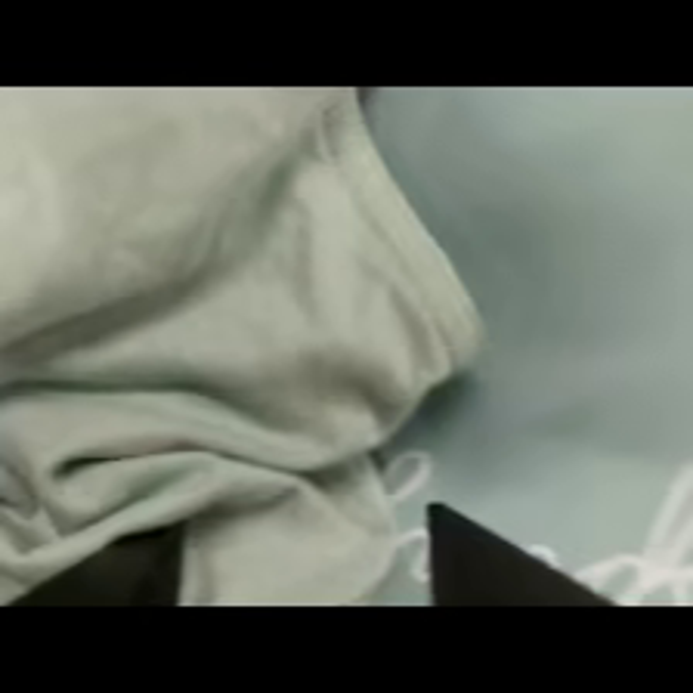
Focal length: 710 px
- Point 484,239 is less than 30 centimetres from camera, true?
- Yes
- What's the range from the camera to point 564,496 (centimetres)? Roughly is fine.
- Around 17 centimetres
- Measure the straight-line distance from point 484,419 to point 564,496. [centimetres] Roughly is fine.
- Around 3 centimetres
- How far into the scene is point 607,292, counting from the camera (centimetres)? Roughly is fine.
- Around 15 centimetres
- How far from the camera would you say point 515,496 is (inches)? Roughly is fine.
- Around 7 inches
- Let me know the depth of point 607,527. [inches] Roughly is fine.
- Around 6 inches
